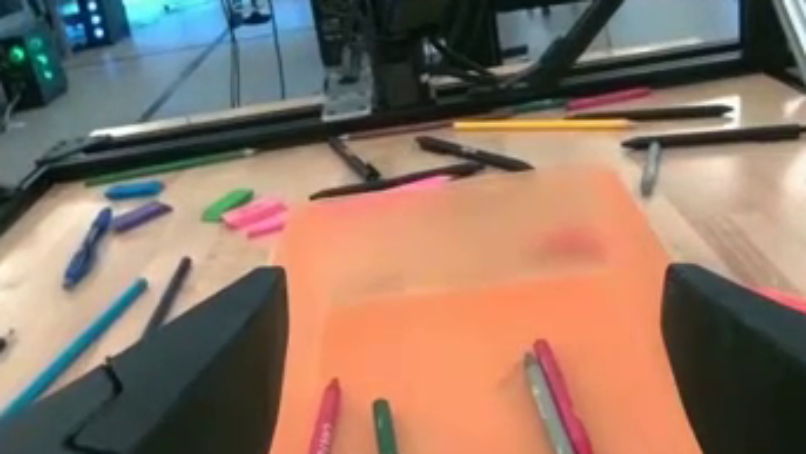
Prompt: how far to the blue pencil @ (118, 306) from gripper tips in each direction
No need to be exact.
Response: left 8 inches; down 8 inches; forward 13 inches

Prompt: How far must the jaws travel forward to reach the level of the red pencil @ (541, 344)? No need to be exact.
Response: 9 inches

Prompt: Horizontal alignment with the red pencil @ (541, 344) requires moving which way, left or right?
Response: right

Prompt: how far is the red pencil @ (541, 344) off the gripper line vertically in the hand cam
No need to be exact.
Response: down 6 inches

